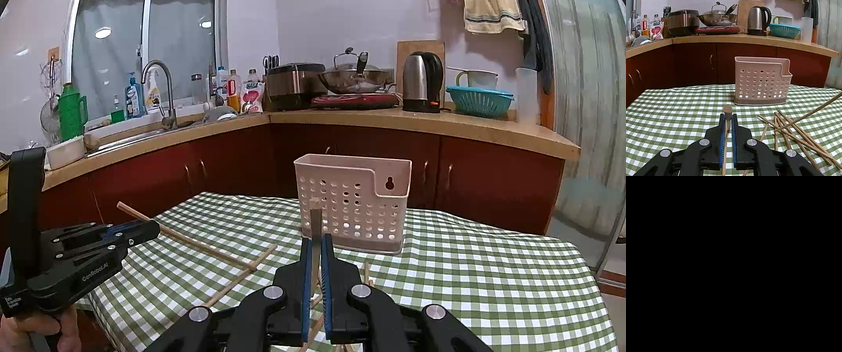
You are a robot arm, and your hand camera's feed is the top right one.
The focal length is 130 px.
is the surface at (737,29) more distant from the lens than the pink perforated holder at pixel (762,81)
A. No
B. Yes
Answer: B
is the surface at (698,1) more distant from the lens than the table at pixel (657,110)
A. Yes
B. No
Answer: A
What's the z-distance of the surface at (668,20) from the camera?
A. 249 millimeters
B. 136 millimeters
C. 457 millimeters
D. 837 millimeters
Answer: D
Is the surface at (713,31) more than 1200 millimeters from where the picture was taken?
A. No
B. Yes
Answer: A
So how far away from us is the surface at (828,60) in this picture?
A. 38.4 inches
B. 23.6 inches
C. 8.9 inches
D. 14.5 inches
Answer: B
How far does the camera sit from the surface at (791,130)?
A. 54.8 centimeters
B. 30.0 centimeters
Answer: B
